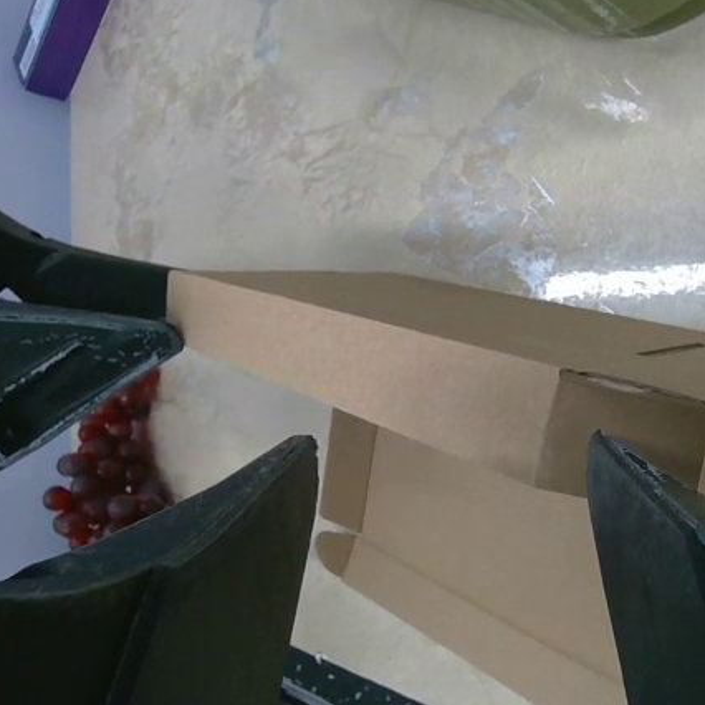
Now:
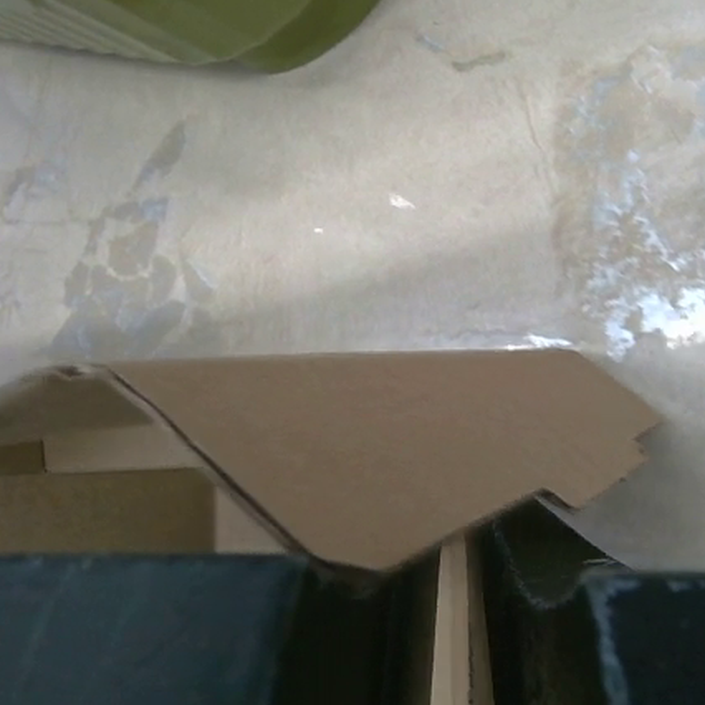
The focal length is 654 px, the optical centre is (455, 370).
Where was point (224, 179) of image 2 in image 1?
[572, 119]
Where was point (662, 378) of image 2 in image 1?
out of view
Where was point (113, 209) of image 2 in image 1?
[469, 131]
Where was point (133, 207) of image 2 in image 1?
[487, 131]
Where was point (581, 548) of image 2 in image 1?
on the gripper
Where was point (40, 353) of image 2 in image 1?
[395, 235]
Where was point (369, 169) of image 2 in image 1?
[704, 127]
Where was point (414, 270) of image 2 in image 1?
out of view
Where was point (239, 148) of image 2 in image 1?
[589, 95]
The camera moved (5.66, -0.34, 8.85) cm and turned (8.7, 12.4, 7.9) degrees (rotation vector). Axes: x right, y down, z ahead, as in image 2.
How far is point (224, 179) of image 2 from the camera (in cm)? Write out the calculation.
Same point in image 1: (572, 119)
Lens distortion: small
Without the rotation = (572, 119) rotated by (-8.7, -12.4, -7.9) degrees = (400, 226)
Shift in x = 400 - 224 = 176 px
Pixels from centre = 400 - 455 = -55 px
Depth = (focal length * move right - pixels from centre * move ahead) / shift = (654 * 5.66 - (-55) * 8.85) / 176 = (3701.64 - (-486.75)) / 176 = 4188.39 / 176 = 23.8 cm
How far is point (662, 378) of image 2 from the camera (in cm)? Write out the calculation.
Same point in image 1: out of view, so can't triangulate
Estimated depth: about 16.1 cm
